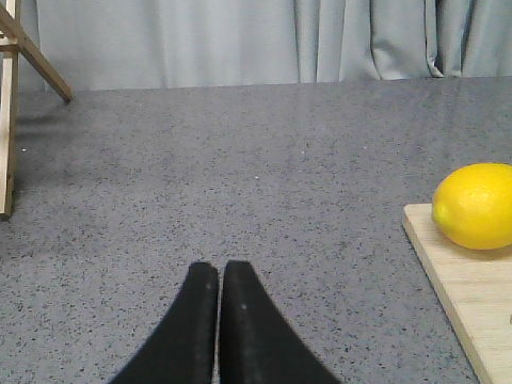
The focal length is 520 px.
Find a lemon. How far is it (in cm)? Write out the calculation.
Position in the image: (488, 206)
Edges: (488, 163), (488, 249)
Size in pixels = 249 - 163 = 86 px
Physical size ~ 6.5 cm
Depth = focal length * physical size / size in pixels = 520 * 6.5 / 86 = 39.3 cm
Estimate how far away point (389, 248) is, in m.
0.455
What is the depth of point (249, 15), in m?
0.723
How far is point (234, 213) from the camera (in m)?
0.506
